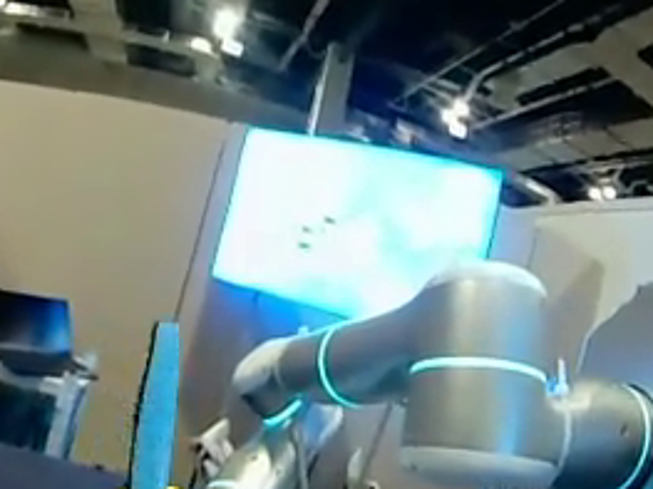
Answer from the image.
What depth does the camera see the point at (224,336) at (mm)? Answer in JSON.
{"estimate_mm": 2284}

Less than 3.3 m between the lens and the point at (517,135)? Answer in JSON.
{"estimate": false}

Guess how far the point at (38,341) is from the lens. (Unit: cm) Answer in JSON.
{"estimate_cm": 175}

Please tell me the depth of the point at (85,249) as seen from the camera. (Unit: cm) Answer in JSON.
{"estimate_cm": 221}

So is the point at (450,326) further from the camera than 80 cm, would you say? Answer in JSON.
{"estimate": false}

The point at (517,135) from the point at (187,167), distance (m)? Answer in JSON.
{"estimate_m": 5.71}

